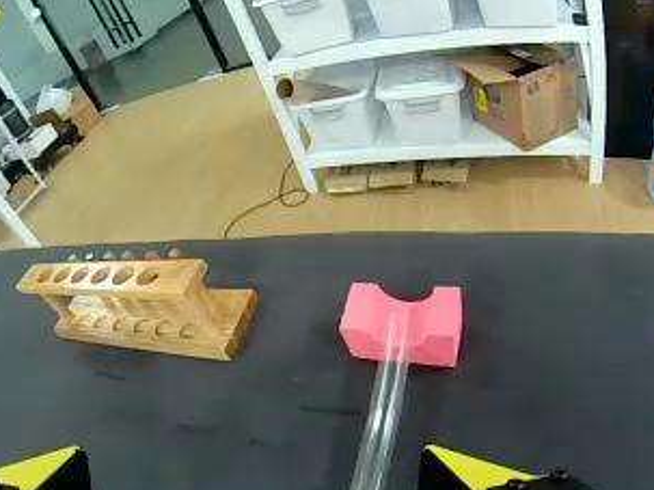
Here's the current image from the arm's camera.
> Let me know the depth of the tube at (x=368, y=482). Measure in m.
0.250 m
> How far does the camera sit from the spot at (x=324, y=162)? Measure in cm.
177.2 cm
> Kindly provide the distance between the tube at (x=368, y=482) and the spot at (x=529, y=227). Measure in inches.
53.1 in
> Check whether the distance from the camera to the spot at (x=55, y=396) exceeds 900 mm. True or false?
false
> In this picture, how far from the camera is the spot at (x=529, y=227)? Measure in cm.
141.3 cm
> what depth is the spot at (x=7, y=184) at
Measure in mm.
3403 mm
